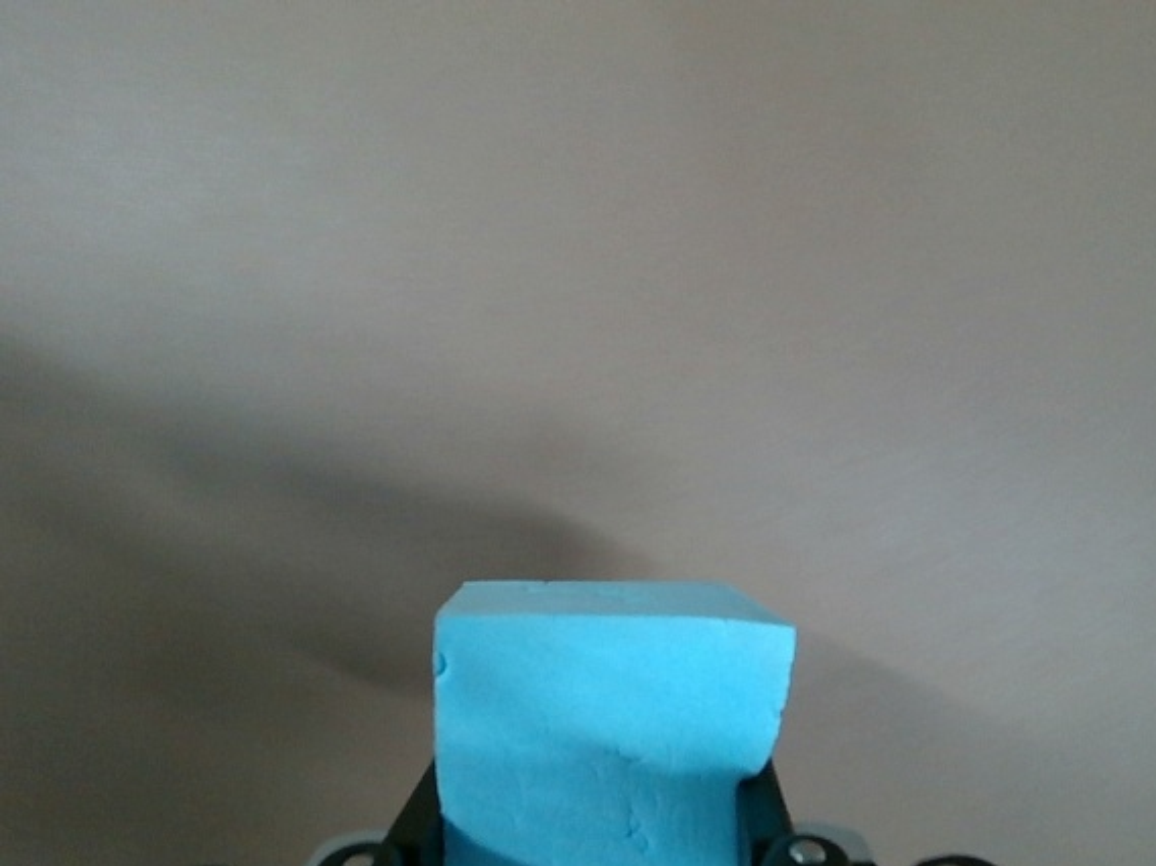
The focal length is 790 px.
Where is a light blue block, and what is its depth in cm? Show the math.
Position in the image: (606, 712)
Opposite edges: (437, 776), (748, 776)
Size in pixels = 748 - 437 = 311 px
Physical size ≈ 5.2 cm
Depth = focal length · physical size / size in pixels = 790 · 5.2 / 311 = 13.2 cm
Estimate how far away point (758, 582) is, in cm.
26.4
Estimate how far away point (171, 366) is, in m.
0.264
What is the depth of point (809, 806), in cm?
26.4
